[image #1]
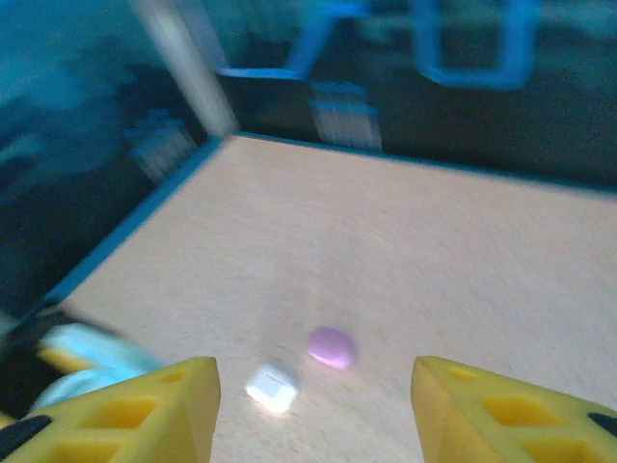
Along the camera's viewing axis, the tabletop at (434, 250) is 53.4 cm out.
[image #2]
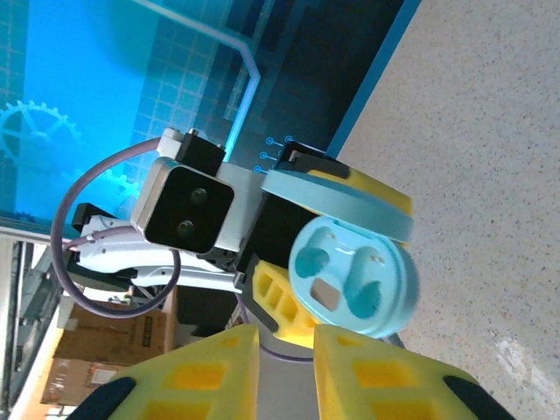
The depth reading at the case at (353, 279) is 12.7 cm.
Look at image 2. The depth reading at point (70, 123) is 66.3 cm.
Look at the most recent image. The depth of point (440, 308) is 41.1 cm.
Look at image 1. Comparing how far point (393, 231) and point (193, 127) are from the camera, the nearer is point (393, 231).
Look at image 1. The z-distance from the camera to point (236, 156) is 86.0 cm.
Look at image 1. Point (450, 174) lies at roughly 62.4 cm from the camera.
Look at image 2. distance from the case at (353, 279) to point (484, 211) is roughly 33.6 cm
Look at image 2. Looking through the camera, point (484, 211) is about 39.1 cm away.
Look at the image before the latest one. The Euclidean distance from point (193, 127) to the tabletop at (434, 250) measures 66.9 cm.
